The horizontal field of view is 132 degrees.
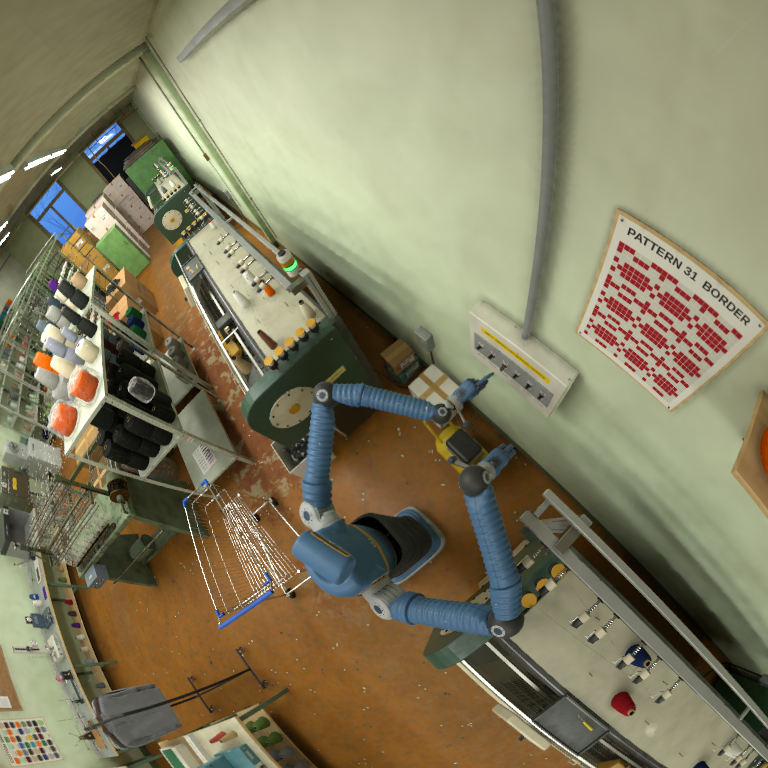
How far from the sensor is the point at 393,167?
1059 millimetres

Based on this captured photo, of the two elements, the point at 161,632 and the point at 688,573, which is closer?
the point at 688,573

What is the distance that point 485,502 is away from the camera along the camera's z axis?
2.642 feet

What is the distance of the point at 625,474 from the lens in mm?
1242

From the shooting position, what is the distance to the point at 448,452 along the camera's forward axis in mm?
2301

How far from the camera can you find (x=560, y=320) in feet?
3.250

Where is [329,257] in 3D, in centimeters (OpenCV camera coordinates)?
(-48.0, -111.5, 276.2)

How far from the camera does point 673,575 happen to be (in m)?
1.309

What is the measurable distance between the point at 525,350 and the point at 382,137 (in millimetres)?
945

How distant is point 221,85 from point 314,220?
4.215ft

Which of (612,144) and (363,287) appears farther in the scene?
(363,287)

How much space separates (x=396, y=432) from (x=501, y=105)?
247.3cm

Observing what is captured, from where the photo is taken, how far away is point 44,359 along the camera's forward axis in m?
1.542

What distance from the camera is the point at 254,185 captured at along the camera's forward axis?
2.807 meters

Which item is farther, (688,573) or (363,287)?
(363,287)

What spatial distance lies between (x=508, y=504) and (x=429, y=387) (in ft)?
3.567

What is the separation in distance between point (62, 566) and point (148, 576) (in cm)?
243.9

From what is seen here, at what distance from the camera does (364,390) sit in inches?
51.96

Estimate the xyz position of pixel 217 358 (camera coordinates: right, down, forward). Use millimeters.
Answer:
(-2044, -313, 3727)

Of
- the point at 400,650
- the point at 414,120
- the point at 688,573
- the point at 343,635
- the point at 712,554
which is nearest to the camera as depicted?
the point at 414,120

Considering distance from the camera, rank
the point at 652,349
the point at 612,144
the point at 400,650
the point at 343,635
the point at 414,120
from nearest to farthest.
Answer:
the point at 612,144 → the point at 652,349 → the point at 414,120 → the point at 400,650 → the point at 343,635

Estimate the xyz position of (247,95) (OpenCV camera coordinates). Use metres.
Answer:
(-0.793, -1.677, 1.300)

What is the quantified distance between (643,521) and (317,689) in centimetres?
278.7
